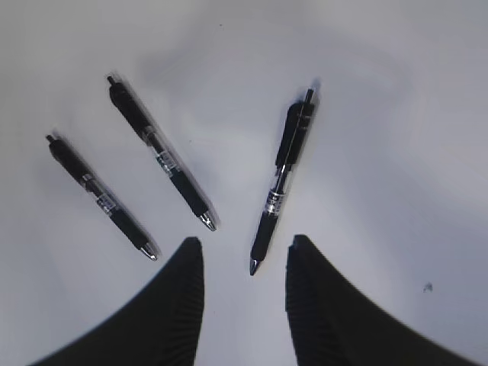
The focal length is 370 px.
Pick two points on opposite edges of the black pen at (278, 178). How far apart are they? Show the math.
True span ≈ 13.9 cm
Edges: (249, 269), (306, 92)
Apparent span = √((306 − 249)² + (269 − 92)²) = 186 px
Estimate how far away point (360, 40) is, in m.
0.226
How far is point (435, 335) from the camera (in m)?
0.252
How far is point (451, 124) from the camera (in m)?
0.218
